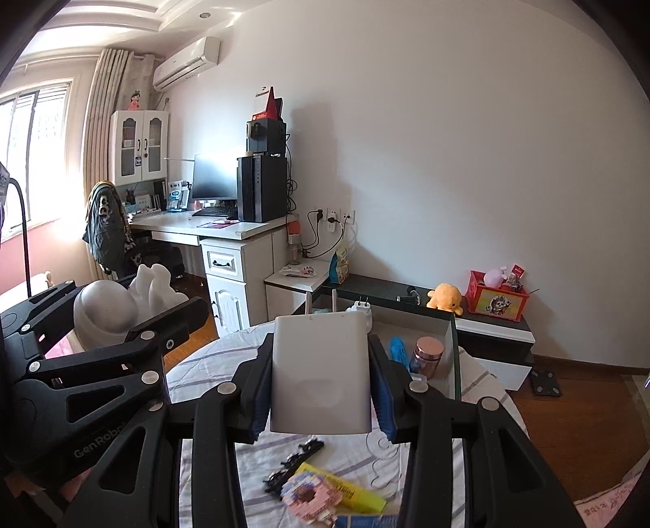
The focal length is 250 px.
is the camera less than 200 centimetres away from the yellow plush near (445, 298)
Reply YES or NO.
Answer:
YES.
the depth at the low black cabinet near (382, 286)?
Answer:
140.7 centimetres.
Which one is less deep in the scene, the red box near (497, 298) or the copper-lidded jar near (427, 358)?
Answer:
The copper-lidded jar.
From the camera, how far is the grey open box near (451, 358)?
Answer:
35.0 centimetres.
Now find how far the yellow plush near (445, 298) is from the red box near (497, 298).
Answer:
32.0 centimetres.
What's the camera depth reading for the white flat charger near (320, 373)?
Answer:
8.8 centimetres.
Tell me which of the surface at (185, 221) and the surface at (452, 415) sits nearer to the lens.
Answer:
The surface at (452, 415).
